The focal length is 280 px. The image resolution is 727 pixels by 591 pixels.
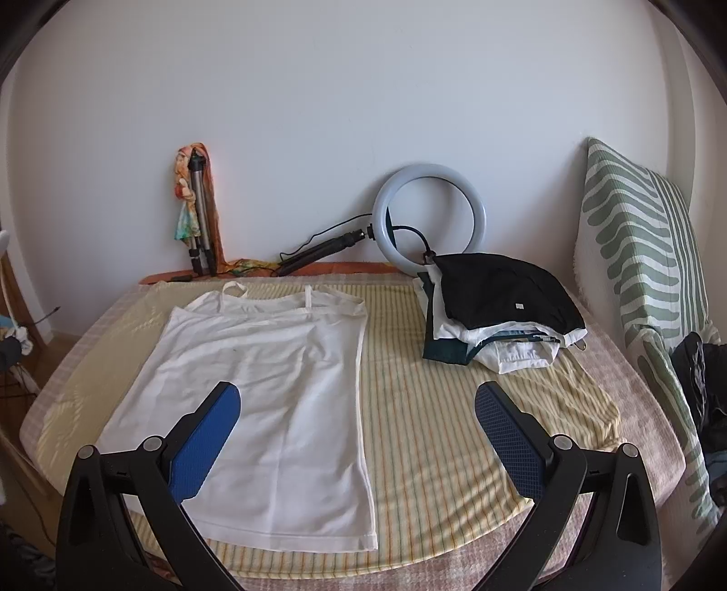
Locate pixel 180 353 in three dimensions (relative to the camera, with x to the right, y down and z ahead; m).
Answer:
(-0.282, 0.083, 0.370)

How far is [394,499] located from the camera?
215 millimetres

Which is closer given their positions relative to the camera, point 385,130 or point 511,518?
point 511,518

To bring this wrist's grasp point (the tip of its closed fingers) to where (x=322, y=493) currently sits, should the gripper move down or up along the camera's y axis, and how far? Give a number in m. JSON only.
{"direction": "down", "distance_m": 0.148}

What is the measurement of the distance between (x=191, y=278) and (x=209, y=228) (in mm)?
141

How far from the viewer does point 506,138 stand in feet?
1.61

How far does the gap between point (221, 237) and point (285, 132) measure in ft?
1.00

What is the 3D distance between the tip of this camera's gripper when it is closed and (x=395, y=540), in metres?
0.18

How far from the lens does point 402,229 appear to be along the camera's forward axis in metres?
0.58

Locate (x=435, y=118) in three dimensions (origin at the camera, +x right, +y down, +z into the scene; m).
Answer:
(0.163, -0.388, 0.486)

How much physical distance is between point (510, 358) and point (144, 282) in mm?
914

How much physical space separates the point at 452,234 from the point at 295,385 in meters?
0.49

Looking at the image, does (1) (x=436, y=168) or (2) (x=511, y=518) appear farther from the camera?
(1) (x=436, y=168)

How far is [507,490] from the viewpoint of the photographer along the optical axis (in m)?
0.20

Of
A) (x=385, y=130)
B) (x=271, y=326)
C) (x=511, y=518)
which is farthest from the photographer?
(x=385, y=130)

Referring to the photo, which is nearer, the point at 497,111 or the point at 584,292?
the point at 497,111

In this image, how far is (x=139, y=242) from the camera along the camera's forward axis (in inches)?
24.84

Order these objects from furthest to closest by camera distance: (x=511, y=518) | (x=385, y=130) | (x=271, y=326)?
(x=385, y=130), (x=271, y=326), (x=511, y=518)

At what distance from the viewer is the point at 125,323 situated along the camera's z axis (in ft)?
1.49

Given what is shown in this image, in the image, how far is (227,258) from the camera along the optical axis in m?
0.66

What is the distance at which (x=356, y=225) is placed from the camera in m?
0.62

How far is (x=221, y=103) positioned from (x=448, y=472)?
2.530 feet

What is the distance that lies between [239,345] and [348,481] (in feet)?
0.88

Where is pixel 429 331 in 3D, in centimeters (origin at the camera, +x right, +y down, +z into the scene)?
(9.6, 4.1, 37.3)

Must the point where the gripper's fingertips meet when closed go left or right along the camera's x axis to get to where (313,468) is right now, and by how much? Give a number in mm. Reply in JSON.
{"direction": "left", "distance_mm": 48}

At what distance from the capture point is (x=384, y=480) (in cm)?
23.3

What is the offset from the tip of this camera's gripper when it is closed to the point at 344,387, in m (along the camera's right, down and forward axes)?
(-0.020, 0.072, 0.210)
